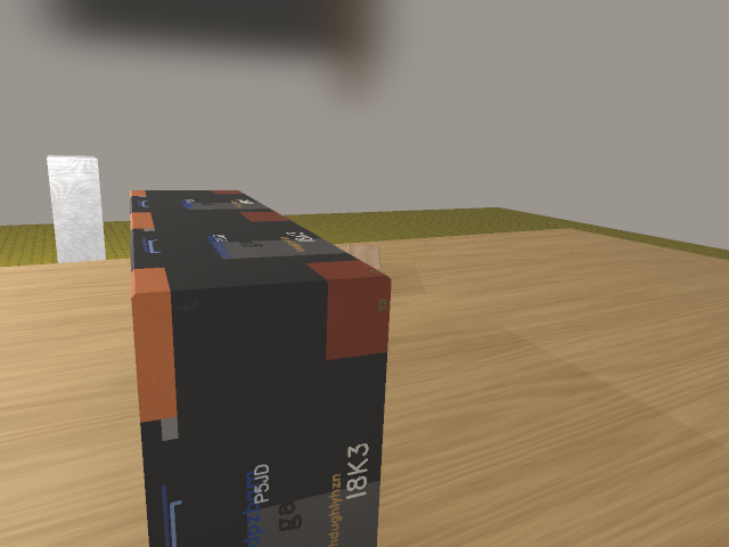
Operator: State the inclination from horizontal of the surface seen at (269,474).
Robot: 90°.
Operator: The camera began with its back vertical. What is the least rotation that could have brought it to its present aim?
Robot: 14°.
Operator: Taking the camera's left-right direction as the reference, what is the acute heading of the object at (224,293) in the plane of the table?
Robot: 67°.
